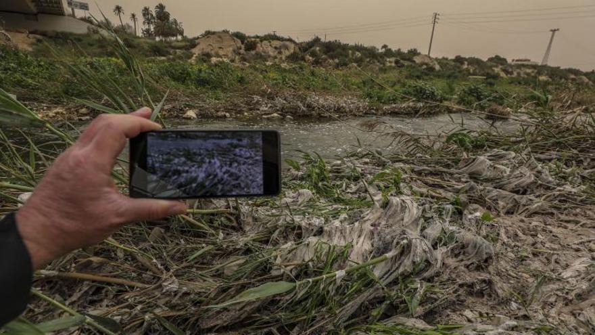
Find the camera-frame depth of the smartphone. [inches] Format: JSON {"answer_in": 14.1}
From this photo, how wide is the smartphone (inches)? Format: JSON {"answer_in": 2.6}
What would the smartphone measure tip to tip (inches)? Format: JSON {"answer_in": 5.8}
